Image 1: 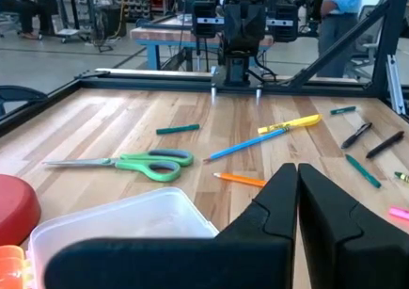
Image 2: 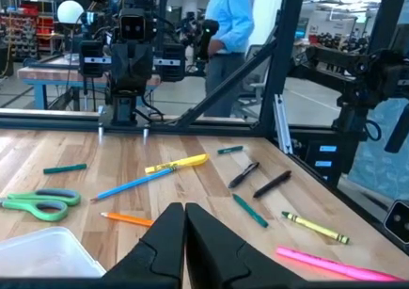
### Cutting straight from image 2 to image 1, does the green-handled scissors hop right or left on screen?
right

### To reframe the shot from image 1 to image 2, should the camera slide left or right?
right

